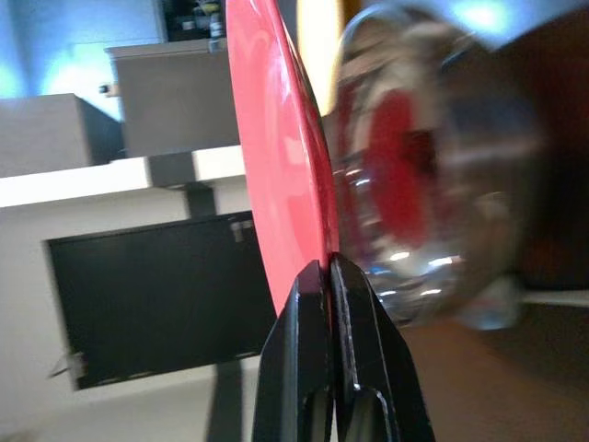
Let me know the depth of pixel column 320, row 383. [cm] 6.5 cm
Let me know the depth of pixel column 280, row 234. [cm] 21.9 cm
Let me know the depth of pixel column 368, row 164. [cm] 26.1 cm
